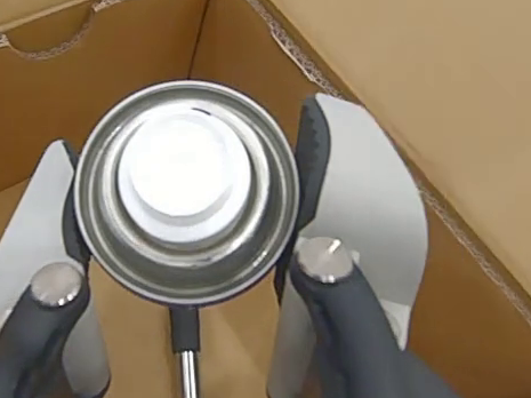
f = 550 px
Which of the white cap or the metal rod near (185, 358) is the shorter distance from the camera? Answer: The white cap.
